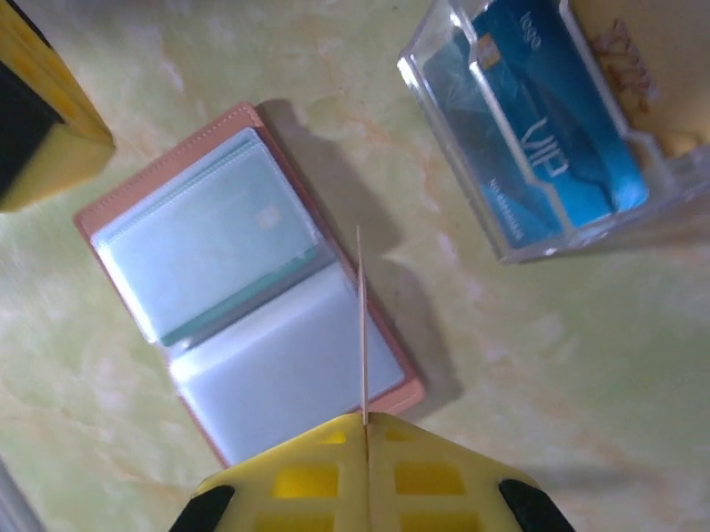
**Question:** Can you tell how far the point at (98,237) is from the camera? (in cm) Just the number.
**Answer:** 20

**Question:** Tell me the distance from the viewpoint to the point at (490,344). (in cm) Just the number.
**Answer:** 20

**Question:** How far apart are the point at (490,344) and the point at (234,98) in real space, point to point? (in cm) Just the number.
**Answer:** 17

